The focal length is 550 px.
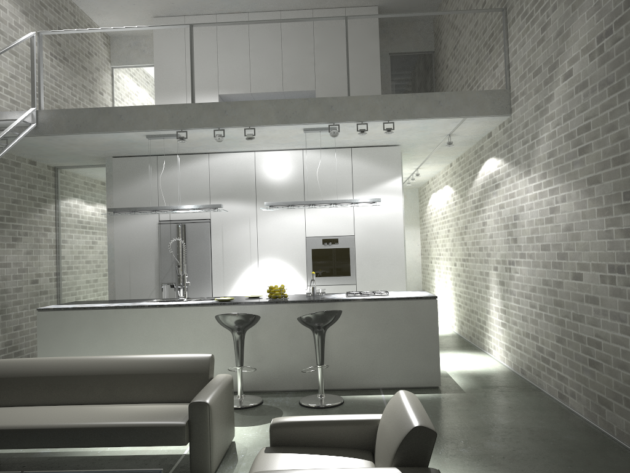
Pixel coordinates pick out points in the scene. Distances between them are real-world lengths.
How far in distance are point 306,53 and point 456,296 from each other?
5.18 m

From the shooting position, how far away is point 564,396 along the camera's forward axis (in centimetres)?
506

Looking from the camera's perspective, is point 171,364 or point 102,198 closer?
point 171,364

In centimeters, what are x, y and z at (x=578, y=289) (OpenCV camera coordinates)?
(226, 46, 468)

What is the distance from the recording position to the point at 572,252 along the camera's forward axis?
4.78 m

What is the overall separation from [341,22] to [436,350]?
22.0 ft

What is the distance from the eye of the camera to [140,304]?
607cm

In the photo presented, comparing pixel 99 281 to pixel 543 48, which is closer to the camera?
pixel 543 48

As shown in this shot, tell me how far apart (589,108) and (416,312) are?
103 inches

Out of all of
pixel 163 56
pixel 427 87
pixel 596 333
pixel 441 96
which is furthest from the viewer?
pixel 427 87

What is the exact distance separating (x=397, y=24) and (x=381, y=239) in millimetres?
5267

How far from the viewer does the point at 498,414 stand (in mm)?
4835

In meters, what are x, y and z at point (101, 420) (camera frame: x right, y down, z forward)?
(-1.42, 1.22, 3.63)

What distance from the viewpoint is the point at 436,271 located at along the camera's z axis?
11.4 meters

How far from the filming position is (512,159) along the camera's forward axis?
6.31 meters

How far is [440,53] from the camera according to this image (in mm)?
10227

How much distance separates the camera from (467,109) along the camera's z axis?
6.30 metres

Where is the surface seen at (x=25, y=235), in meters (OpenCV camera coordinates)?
(-4.14, -0.01, 7.80)

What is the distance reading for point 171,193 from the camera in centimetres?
794

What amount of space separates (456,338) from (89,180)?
646 centimetres

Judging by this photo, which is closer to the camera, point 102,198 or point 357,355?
point 357,355

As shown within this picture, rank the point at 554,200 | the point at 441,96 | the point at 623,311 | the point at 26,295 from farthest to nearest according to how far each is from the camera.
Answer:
1. the point at 26,295
2. the point at 441,96
3. the point at 554,200
4. the point at 623,311

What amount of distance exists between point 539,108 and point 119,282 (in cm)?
599
